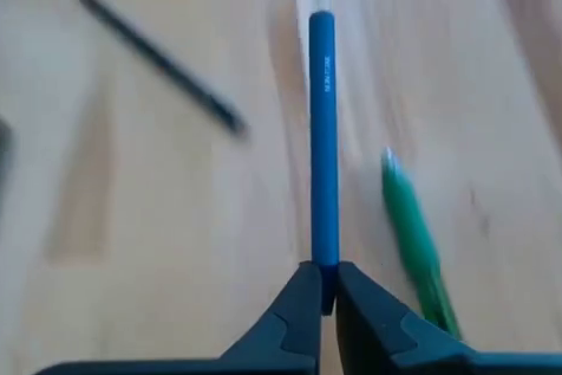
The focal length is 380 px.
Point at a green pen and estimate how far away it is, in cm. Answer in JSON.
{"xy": [416, 241], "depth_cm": 12.7}
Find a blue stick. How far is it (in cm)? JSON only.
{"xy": [321, 142], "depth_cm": 11.1}
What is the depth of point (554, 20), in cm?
15.3
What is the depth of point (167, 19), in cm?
20.2
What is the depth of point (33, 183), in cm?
18.3
